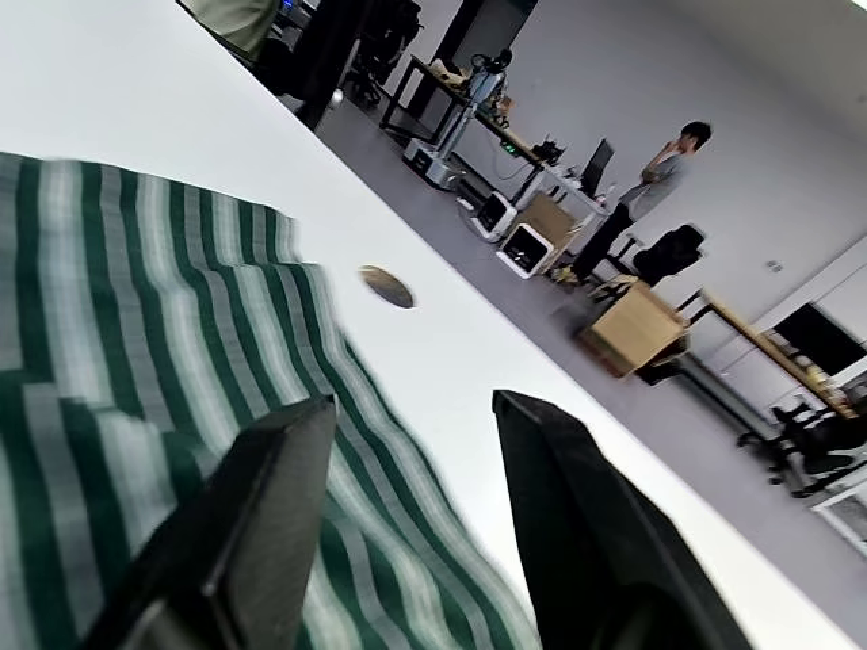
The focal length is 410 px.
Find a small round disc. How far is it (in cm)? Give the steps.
Position in the image: (389, 285)
Edge pixels: (362, 267), (415, 307)
Size in the image = sqrt((415 - 362)^2 + (307 - 267)^2) = 66 px
Actual size ≈ 5.9 cm
Depth = focal length * actual size / size in the image = 410 * 5.9 / 66 = 36.7 cm
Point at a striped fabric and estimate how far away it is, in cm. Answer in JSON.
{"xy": [151, 340], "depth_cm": 18.9}
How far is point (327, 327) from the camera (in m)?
0.259
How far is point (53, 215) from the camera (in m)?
0.194
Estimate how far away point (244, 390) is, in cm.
19.9
